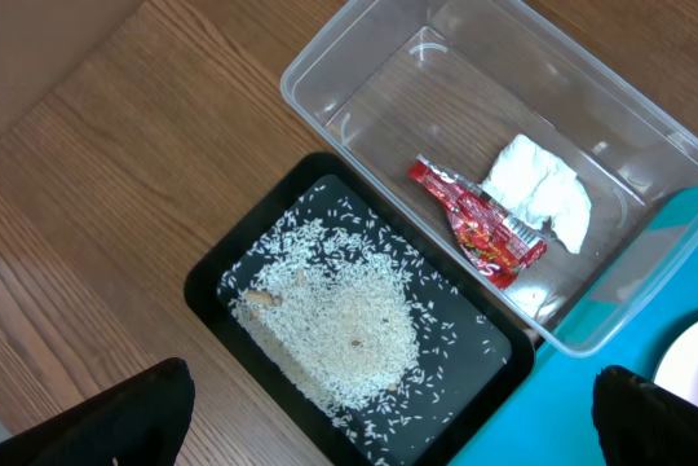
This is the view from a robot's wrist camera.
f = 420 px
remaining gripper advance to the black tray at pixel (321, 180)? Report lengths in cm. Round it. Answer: Approximately 33cm.
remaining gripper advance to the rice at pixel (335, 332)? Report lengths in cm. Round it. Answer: Approximately 24cm.
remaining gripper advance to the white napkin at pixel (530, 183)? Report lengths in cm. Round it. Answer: Approximately 28cm.
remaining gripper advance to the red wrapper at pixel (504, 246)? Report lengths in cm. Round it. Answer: Approximately 25cm.
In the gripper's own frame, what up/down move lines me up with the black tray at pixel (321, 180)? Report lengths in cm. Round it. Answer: Down 6cm.
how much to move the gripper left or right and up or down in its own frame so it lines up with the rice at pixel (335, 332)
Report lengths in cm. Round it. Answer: Left 6cm, then down 18cm.
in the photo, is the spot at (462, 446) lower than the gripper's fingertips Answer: Yes.
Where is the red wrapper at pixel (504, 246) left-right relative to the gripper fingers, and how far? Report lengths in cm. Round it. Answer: Right 9cm.
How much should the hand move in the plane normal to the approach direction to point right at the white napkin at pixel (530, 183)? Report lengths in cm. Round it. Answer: Right 12cm, then down 5cm.
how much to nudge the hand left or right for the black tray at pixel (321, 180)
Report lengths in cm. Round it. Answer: Left 7cm.
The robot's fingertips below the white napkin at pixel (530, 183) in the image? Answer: Yes.
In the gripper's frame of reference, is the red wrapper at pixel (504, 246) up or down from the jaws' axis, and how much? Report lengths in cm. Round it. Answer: Down 10cm.
